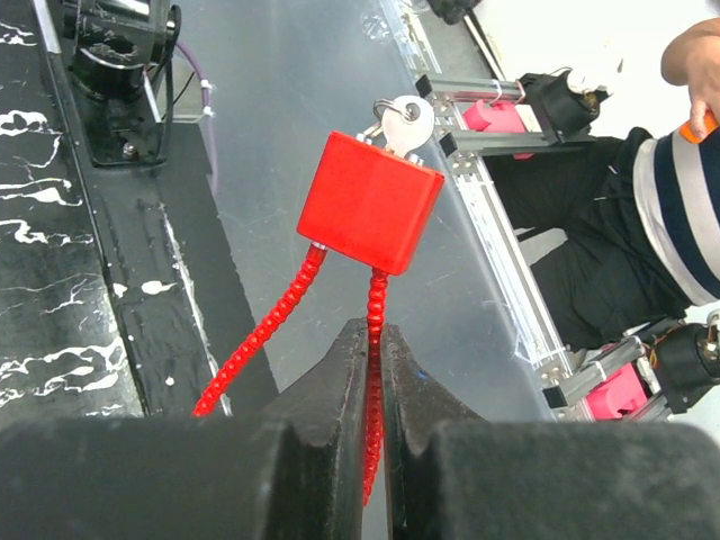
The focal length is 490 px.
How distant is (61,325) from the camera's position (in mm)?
419

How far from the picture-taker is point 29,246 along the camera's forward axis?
1.406 ft

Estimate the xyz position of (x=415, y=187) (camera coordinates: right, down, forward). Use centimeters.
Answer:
(1.5, -2.2, 12.8)

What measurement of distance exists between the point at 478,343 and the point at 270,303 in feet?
0.98

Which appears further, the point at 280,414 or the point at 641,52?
the point at 641,52

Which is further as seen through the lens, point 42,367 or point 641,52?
point 641,52

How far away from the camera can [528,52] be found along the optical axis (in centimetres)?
213.8

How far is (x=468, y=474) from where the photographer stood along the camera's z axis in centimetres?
3.1

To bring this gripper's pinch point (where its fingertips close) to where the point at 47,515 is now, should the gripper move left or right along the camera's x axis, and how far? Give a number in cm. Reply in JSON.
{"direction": "left", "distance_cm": 2.3}

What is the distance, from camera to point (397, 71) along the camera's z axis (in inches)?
30.71

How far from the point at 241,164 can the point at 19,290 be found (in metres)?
0.25

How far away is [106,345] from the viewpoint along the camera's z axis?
43.0 centimetres

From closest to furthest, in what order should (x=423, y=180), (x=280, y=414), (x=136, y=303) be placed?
(x=280, y=414), (x=423, y=180), (x=136, y=303)

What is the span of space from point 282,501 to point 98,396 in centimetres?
44.1

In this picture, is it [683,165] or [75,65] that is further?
[683,165]

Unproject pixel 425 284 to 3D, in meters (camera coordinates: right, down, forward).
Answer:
(0.089, 0.019, 0.648)

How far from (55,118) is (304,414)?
516mm

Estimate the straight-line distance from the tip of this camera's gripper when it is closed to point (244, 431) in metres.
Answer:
0.12

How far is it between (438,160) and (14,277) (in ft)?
1.84

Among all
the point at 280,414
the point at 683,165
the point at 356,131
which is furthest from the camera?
the point at 683,165

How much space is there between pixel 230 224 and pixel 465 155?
420 mm

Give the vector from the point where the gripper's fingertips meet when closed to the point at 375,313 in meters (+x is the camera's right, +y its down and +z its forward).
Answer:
(0.000, -0.007, -0.014)

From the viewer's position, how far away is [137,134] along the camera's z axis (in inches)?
19.99

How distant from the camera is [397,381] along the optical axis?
0.10m

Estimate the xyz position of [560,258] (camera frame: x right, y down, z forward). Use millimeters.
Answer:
(435, -25, 1032)

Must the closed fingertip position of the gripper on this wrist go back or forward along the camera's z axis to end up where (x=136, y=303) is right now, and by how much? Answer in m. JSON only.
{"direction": "forward", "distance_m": 0.308}

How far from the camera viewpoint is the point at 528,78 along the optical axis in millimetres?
912
